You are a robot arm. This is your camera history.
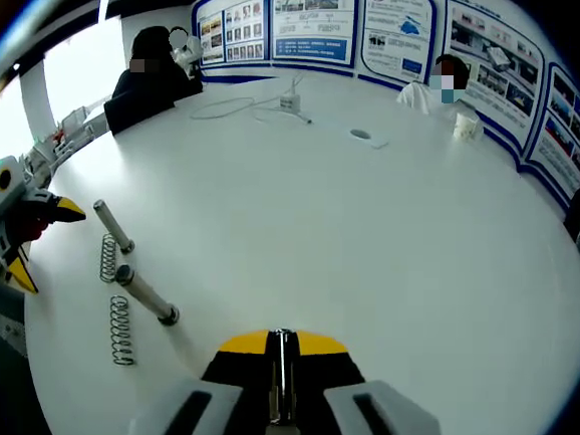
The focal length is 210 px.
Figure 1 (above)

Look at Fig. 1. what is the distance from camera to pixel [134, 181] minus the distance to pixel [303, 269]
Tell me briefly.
Roughly 87 mm farther from the camera.
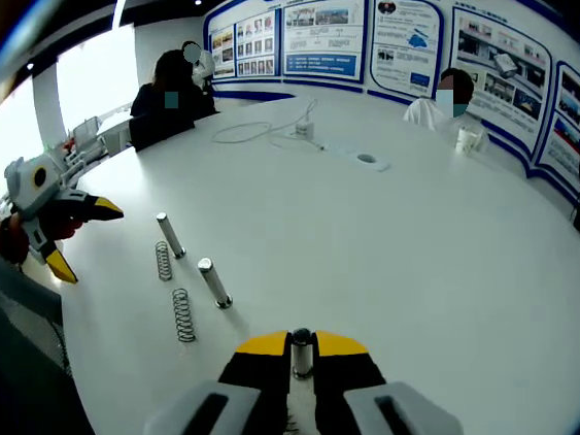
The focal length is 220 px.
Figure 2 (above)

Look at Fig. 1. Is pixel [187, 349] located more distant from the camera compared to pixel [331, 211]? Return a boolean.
False
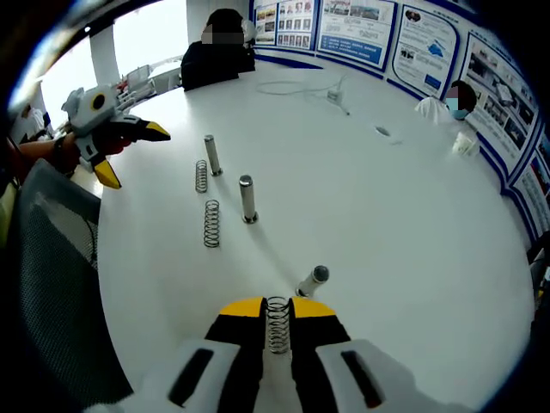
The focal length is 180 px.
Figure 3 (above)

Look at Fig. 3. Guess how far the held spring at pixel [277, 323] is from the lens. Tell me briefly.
134 mm or so.
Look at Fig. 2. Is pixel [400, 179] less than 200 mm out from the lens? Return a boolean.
False
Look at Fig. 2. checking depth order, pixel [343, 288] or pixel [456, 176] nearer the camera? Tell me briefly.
Pixel [343, 288] is nearer the lens.
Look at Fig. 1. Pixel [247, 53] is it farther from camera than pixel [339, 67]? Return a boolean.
True
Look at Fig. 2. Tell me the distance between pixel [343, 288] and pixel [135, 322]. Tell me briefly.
roughly 216 mm
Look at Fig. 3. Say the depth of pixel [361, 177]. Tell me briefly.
Its depth is about 245 mm.
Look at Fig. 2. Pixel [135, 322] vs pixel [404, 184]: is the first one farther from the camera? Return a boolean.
False
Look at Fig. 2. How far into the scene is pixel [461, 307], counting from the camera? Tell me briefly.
Its depth is about 161 mm.
